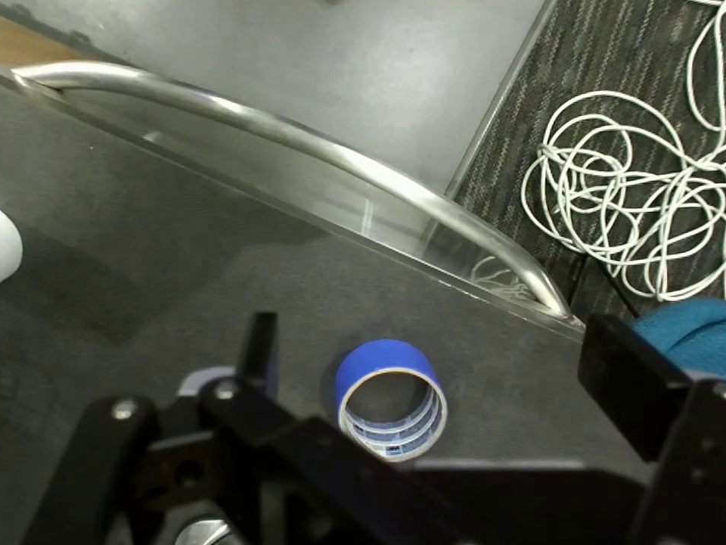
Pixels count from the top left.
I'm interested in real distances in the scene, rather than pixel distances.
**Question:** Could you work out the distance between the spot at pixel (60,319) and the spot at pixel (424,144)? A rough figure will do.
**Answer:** Roughly 102 cm.

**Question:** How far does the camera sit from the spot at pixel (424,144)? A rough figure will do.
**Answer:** Roughly 131 cm.

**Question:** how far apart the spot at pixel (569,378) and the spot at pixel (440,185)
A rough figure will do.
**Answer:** Roughly 90 cm.

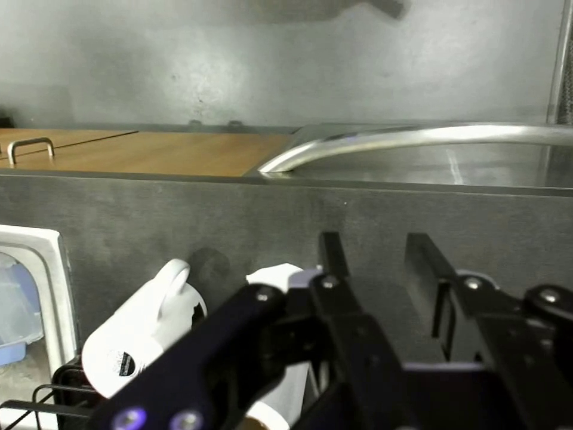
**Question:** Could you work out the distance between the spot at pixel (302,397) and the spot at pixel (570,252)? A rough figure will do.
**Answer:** Roughly 30 cm.

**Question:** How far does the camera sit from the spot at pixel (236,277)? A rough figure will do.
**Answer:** Roughly 48 cm.

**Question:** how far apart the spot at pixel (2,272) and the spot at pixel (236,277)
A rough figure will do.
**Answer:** Roughly 42 cm.

